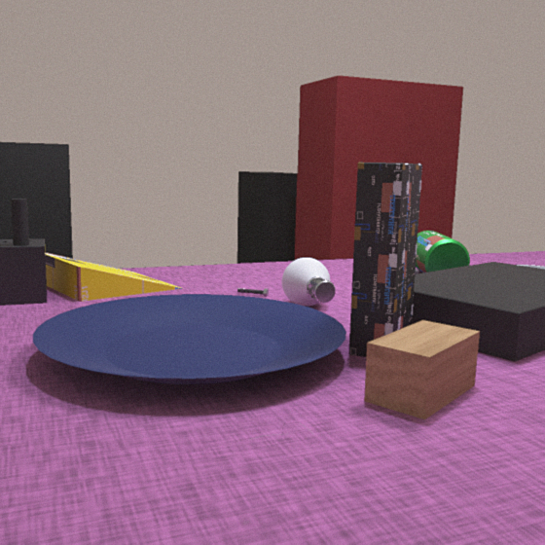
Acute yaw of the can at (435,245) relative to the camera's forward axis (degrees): 0
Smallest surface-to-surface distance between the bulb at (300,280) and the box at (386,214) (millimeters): 66
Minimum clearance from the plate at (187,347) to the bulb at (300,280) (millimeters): 43
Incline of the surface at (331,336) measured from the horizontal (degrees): 23
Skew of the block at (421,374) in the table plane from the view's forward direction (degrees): 39
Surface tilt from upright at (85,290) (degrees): 0
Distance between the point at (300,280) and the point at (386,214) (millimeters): 204
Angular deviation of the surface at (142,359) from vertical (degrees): 90
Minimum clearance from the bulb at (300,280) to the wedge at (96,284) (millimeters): 151
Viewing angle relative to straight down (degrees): 80
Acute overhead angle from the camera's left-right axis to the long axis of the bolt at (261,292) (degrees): 15
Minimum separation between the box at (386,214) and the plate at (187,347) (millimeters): 5
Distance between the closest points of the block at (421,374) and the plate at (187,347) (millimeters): 38
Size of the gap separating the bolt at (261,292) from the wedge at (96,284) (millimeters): 78
